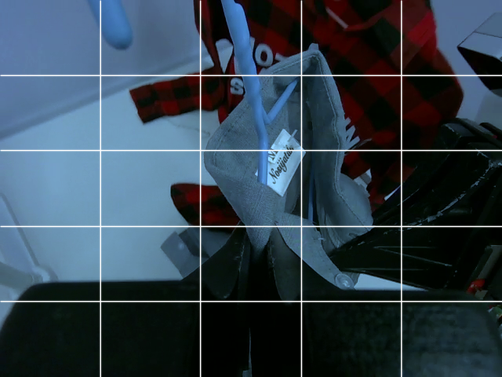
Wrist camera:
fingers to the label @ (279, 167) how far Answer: 42 millimetres
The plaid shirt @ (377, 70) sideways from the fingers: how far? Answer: Right 153 millimetres
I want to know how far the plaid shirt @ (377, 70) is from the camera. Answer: 390 millimetres
